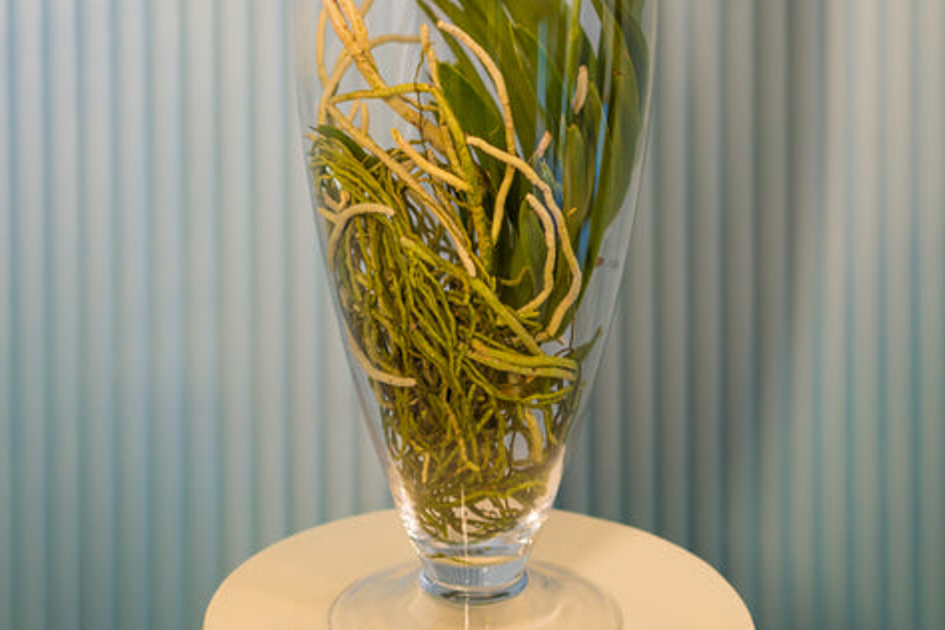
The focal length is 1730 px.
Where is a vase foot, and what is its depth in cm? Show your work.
Pixel: (474, 629)
Edges: (330, 629), (620, 629)
Apparent size = 620 - 330 = 290 px
Physical size ≈ 16.0 cm
Distance from the camera = focal length * physical size / apparent size = 1730 * 16.0 / 290 = 95.4 cm
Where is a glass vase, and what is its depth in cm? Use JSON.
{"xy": [478, 55], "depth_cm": 90.0}
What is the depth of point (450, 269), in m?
0.907
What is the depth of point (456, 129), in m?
0.903
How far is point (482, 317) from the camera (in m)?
0.910
